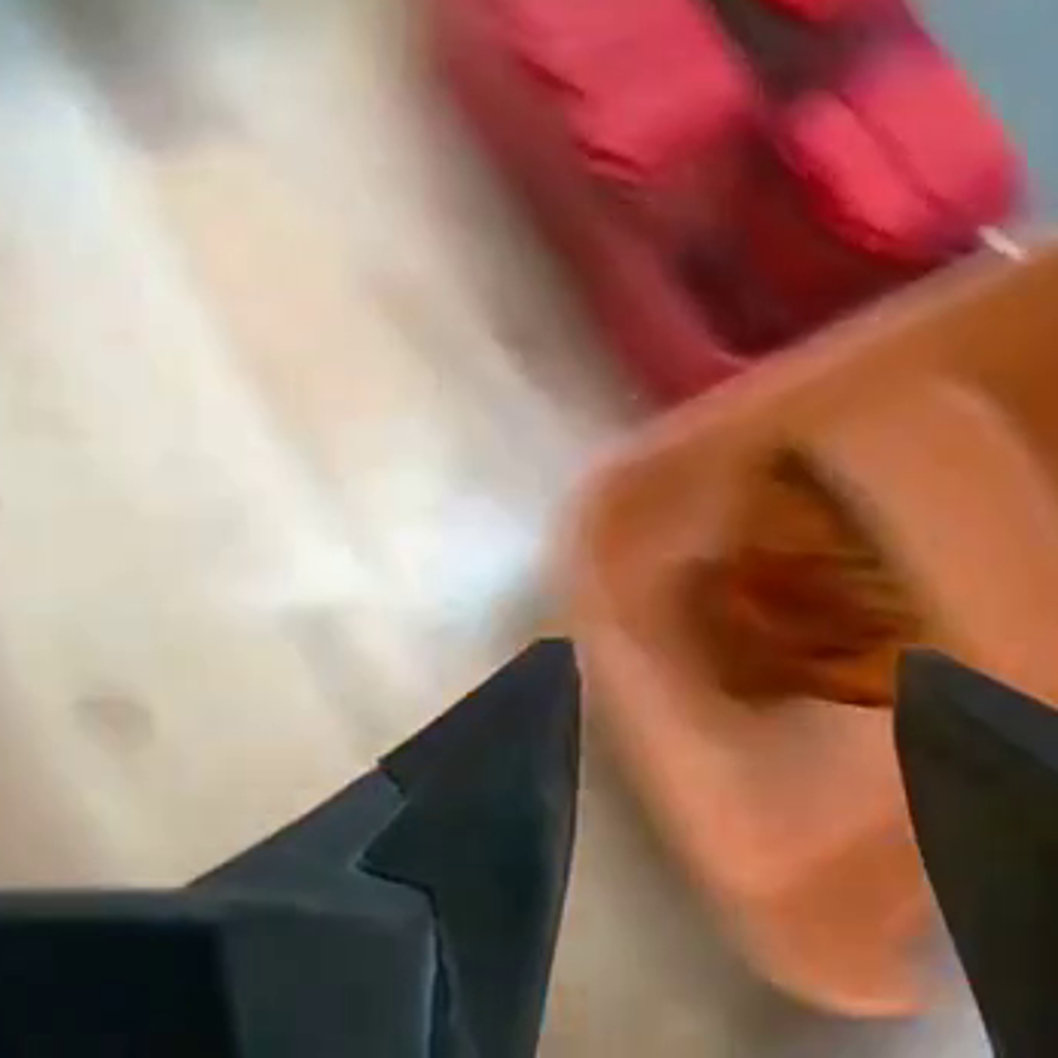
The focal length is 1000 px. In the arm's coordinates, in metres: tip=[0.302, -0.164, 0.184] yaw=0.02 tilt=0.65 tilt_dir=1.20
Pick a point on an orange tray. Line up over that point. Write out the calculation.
Orange tray: at (974, 541)
Going straight down, the gripper lands at: (511, 727)
Gap right in the picture: about 0.145 m
Gap up in the picture: about 0.059 m
Picture right, in the arm's axes = (cos(yaw), sin(yaw)) = (cos(0.02), sin(0.02)) = (1.000, 0.020)
Picture up, in the arm's axes = (-sin(yaw), cos(yaw)) = (-0.020, 1.000)
Move = gap right * picture right + gap up * picture up = 0.145 * (1.000, 0.020) + 0.059 * (-0.020, 1.000) = (0.144, 0.062) m
Goal = tip + move = (0.302, -0.164) + (0.144, 0.062) = (0.446, -0.102) m
Length of the move = sqrt(0.144^2 + 0.062^2) = 0.157 m
Lined up to begin with (within 0.02 m)? 0.157 >= 0.02, so no
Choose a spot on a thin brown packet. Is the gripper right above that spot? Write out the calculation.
Thin brown packet: at (797, 608)
Going straight down, the gripper lands at: (511, 727)
Gap right in the picture: about 0.071 m
Gap up in the picture: about 0.031 m
Picture right, in the arm's axes = (cos(yaw), sin(yaw)) = (cos(0.02), sin(0.02)) = (1.000, 0.020)
Picture up, in the arm's axes = (-sin(yaw), cos(yaw)) = (-0.020, 1.000)
Move = gap right * picture right + gap up * picture up = 0.071 * (1.000, 0.020) + 0.031 * (-0.020, 1.000) = (0.070, 0.032) m
Goal = tip + move = (0.302, -0.164) + (0.070, 0.032) = (0.372, -0.132) m
Length of the move = sqrt(0.070^2 + 0.032^2) = 0.077 m
Lined up (within 0.02 m)? 0.077 >= 0.02, so no
